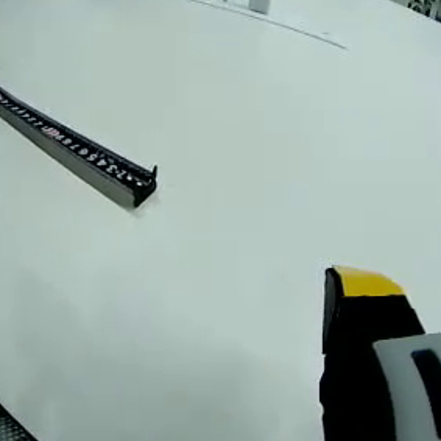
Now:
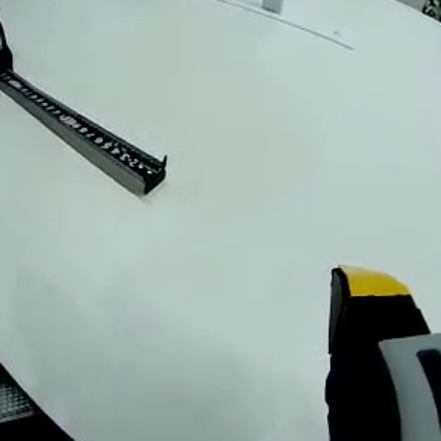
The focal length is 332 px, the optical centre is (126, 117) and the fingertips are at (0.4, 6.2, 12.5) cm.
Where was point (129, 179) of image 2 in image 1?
[118, 192]
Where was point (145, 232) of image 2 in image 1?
[137, 243]
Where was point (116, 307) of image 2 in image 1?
[109, 313]
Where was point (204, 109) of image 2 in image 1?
[193, 115]
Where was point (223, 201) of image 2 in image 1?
[217, 210]
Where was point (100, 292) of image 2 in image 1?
[93, 298]
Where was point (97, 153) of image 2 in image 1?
[83, 165]
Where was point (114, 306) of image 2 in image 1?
[108, 311]
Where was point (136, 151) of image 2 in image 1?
[124, 162]
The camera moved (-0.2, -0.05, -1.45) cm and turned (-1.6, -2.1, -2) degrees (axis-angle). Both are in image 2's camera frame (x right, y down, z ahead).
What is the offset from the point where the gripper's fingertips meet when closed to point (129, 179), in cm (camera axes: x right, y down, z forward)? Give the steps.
Match in image 1: (118, 192)
Lens distortion: small
With the camera's turn undone = (118, 192) rotated by (1.6, 2.1, 2) degrees = (128, 182)
Shift in y = 182 - 179 = 3 px, too small to triangulate
Depth: about 24.5 cm
Right of the camera = (x - centre x) * depth / focal length = (129 - 126) * 24.5 / 332 = 0.2 cm
Down from the camera = (y - centre y) * depth / focal length = (179 - 117) * 24.5 / 332 = 4.6 cm
From the fingertips = (right, down, depth) - fingertips = (0.2, 4.6, 24.5) - (0.4, 6.2, 12.5) = (-0.2, -1.6, 12.0) cm
Would the fingertips close on that exact spot? no
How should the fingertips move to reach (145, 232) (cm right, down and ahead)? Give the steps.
Match in image 1: (137, 243)
Lens distortion: small
With the camera's turn undone = (137, 243) rotated by (1.6, 2.1, 2) degrees = (145, 233)
Shift in y = 233 - 232 = 1 px, too small to triangulate
Depth: about 21.9 cm
Right of the camera: about 1.3 cm
Down from the camera: about 7.9 cm
From the fingertips = (right, down, depth) - fingertips = (1.3, 7.9, 21.9) - (0.4, 6.2, 12.5) = (0.9, 1.7, 9.4) cm
Would the fingertips close on that exact spot? no
